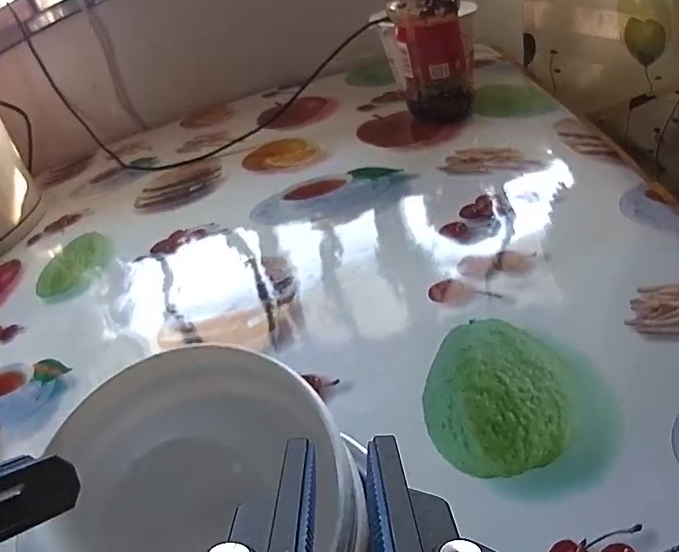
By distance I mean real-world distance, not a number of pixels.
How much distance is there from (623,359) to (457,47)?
0.320 m

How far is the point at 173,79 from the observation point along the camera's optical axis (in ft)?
2.130

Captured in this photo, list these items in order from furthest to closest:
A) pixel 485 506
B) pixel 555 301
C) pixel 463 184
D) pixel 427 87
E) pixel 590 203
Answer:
pixel 427 87 → pixel 463 184 → pixel 590 203 → pixel 555 301 → pixel 485 506

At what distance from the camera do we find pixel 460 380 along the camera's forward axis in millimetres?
245

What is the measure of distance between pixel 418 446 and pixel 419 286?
0.350ft

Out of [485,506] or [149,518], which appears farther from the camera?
[485,506]

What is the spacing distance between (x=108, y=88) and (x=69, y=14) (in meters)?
0.125

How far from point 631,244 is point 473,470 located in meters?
0.178

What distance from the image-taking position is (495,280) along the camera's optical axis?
29.2 cm

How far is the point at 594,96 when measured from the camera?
20.26 inches

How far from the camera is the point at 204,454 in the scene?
15.2 centimetres

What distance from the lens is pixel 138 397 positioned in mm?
160

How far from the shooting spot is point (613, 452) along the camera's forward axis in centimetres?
19.4

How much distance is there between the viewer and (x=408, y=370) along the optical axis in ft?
0.847

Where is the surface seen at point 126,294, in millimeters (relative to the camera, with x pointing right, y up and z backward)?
(-162, -12, -373)

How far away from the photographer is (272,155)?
1.635 feet

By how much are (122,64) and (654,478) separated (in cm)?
72.4

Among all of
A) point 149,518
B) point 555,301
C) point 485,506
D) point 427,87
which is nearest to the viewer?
point 149,518

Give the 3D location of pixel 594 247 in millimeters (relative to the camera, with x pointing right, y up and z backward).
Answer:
(155, 19, -291)

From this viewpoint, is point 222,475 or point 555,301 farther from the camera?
point 555,301

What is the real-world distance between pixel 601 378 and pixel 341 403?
0.128 m

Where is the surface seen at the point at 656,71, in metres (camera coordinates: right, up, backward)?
(0.324, 0.216, -0.436)

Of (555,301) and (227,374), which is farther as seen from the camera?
(555,301)
